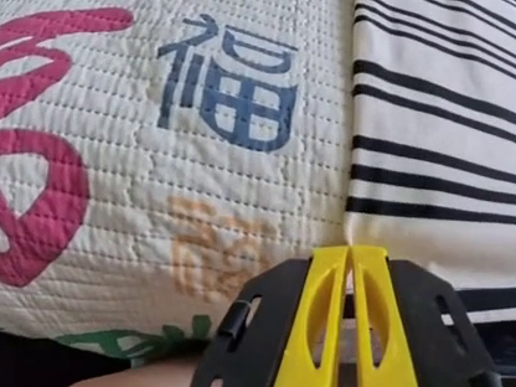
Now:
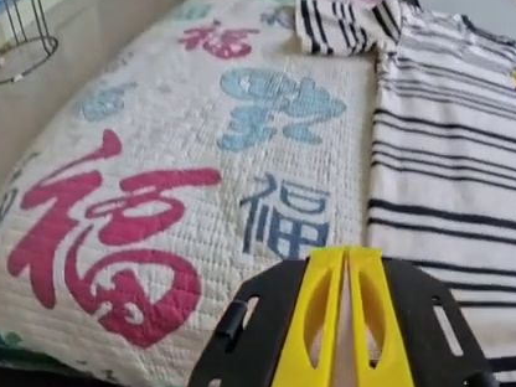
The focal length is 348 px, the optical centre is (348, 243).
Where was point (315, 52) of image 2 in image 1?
out of view
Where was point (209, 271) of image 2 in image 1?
[101, 156]
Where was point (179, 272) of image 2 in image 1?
[55, 162]
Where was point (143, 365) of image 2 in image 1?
[25, 309]
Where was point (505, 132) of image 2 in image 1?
[511, 18]
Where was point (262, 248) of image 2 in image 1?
[190, 119]
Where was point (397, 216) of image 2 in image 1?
[392, 87]
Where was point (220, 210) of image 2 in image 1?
[126, 63]
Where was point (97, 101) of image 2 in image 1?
out of view
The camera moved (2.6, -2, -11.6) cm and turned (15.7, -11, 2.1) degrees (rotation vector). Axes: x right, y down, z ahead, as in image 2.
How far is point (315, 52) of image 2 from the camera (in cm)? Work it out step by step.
In image 1: out of view, so can't triangulate
Depth by eye ≈ 54.9 cm
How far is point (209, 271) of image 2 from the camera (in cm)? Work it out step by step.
In image 1: (101, 156)
Lens distortion: too large to triangulate
Depth by eye ≈ 30.6 cm
